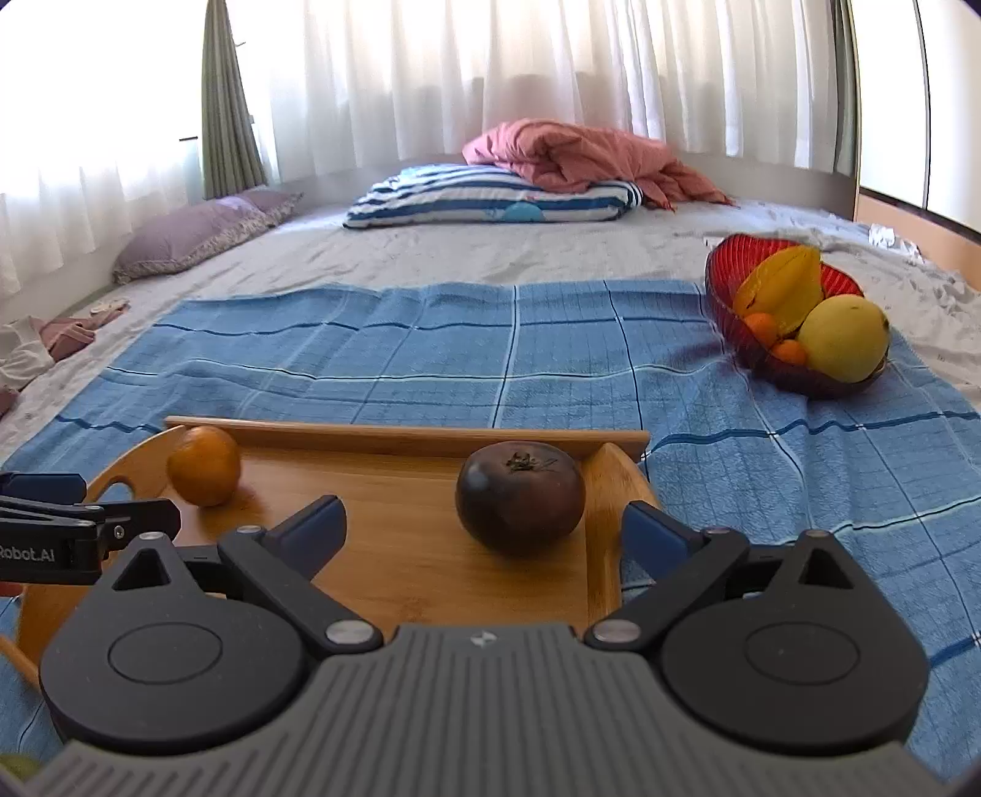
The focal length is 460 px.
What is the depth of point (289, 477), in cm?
28.0
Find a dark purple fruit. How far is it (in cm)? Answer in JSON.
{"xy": [520, 497], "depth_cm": 20.6}
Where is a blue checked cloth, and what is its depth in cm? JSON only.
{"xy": [552, 344], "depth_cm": 42.6}
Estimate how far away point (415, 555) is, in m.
0.225
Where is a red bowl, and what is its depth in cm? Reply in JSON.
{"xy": [730, 258], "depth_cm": 41.9}
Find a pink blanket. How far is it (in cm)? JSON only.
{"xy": [577, 151], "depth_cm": 90.5}
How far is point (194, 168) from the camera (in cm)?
127.9
